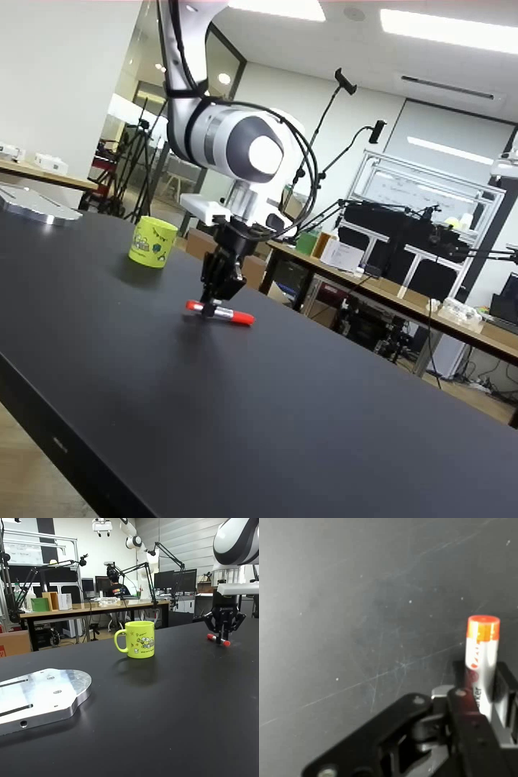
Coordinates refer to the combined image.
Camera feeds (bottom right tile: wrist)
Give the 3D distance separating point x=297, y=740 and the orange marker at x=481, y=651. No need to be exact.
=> Looks like 134 mm.
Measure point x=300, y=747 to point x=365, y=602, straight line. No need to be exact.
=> roughly 107 mm
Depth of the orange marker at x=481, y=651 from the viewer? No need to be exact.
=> 149 mm.
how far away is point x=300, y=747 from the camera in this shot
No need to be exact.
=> 203 mm or so.
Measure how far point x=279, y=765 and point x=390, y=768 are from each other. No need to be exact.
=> Roughly 135 mm.
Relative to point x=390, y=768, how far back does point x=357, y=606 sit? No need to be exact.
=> I'd say 68 mm.
